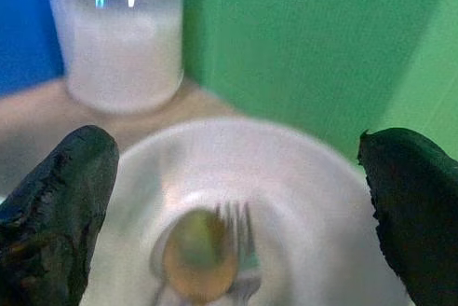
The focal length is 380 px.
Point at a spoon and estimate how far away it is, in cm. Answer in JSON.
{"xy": [198, 254], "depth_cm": 20.3}
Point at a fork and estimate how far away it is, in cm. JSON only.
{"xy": [248, 279], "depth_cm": 20.7}
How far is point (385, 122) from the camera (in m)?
0.232
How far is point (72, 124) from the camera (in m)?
0.316
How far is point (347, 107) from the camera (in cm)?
24.7
